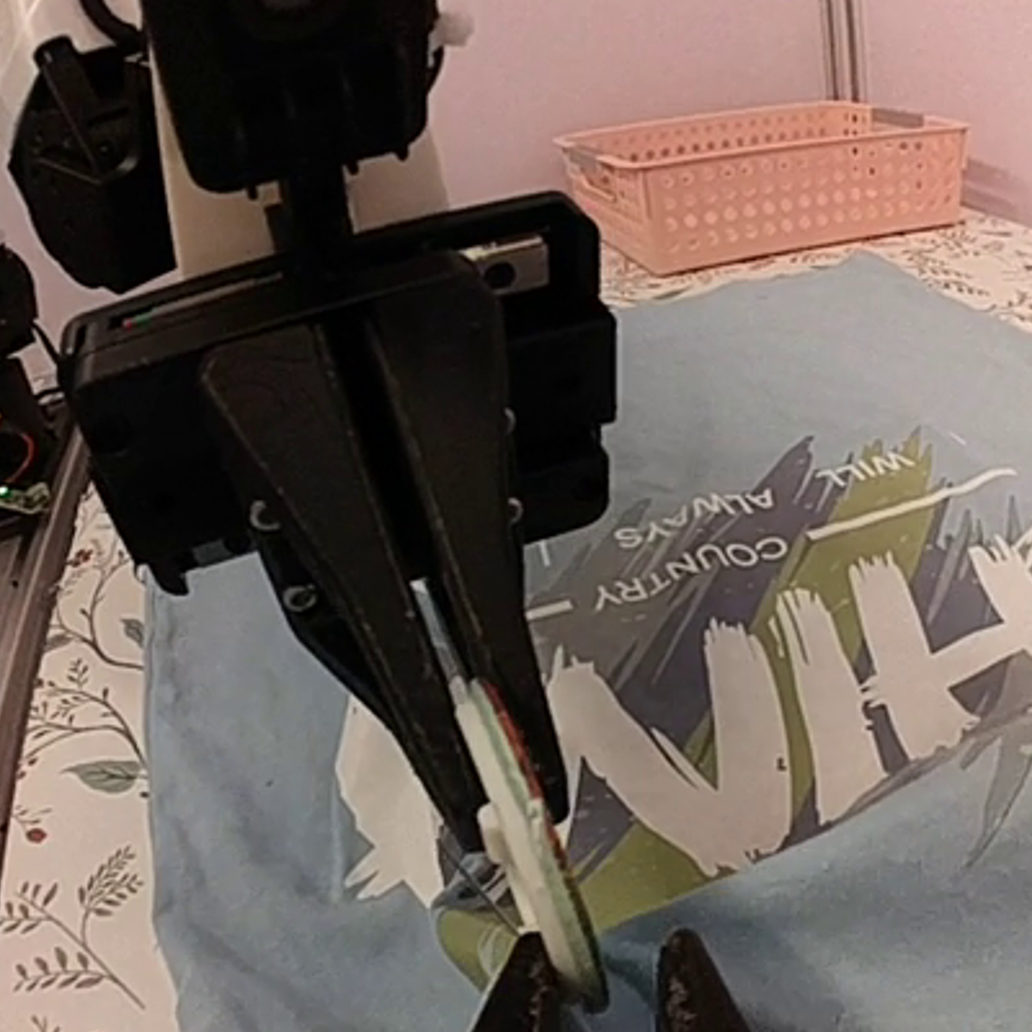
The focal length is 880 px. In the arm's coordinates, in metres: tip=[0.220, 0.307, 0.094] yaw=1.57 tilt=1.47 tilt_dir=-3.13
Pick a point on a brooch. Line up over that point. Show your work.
Brooch: at (532, 850)
Going straight down, the gripper lands: below the image
Error right in the image ~ -0.006 m
Error up in the image ~ 0.005 m
Image right, in the arm's axes = (cos(yaw), sin(yaw)) = (cos(1.57), sin(1.57)) = (0.001, 1.000)
Image up, in the arm's axes = (-sin(yaw), cos(yaw)) = (-1.000, 0.001)
Move = error right * image right + error up * image up = -0.006 * (0.001, 1.000) + 0.005 * (-1.000, 0.001) = (-0.005, -0.006) m
New position = tip + move = (0.220, 0.307) + (-0.005, -0.006) = (0.215, 0.301) m
Distance to move = sqrt((-0.005)**2 + (-0.006)**2) = 0.008 m
Already lined up (within 0.02 m)? 0.008 < 0.02, so yes
